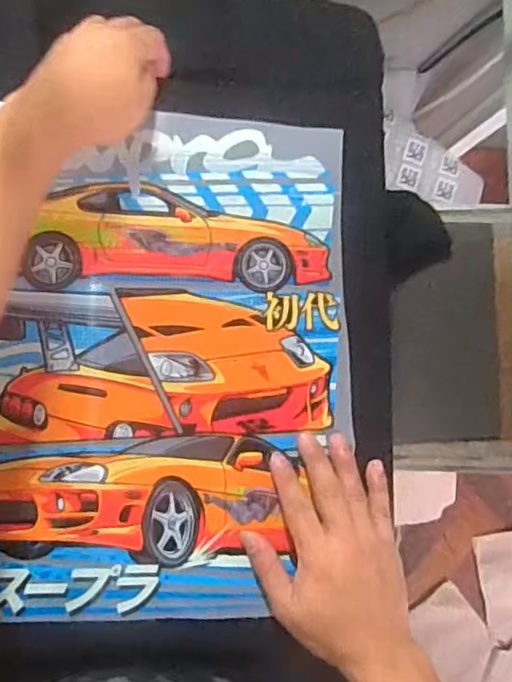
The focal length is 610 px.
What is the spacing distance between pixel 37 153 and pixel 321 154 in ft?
0.851

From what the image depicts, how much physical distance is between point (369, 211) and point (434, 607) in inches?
49.12

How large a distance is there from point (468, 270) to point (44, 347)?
17.46 inches

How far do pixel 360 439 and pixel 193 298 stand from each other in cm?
18.2

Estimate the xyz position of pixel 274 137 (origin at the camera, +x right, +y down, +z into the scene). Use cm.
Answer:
(1.0, -17.4, 54.0)

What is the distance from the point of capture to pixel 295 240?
0.534 meters

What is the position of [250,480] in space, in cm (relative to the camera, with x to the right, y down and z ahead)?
(-0.9, 11.5, 50.3)

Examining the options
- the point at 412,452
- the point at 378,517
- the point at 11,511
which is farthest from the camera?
the point at 412,452

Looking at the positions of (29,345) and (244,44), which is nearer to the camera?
(29,345)

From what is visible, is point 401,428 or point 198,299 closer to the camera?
point 198,299

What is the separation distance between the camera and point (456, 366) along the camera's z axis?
0.675 m

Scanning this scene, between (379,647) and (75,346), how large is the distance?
32.0 cm

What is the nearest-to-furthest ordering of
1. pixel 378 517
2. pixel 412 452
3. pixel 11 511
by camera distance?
pixel 11 511, pixel 378 517, pixel 412 452

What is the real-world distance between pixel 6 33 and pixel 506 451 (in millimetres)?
626

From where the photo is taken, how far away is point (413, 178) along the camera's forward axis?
46.19 inches

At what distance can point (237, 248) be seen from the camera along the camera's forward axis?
521mm

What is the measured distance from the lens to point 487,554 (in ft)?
5.125

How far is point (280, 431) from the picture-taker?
20.19 inches

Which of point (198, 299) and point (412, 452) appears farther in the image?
point (412, 452)

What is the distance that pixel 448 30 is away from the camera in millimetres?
1133

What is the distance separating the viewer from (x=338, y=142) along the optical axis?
0.552m

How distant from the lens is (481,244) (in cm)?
68.5

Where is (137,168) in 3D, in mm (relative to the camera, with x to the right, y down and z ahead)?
(-104, -145, 507)
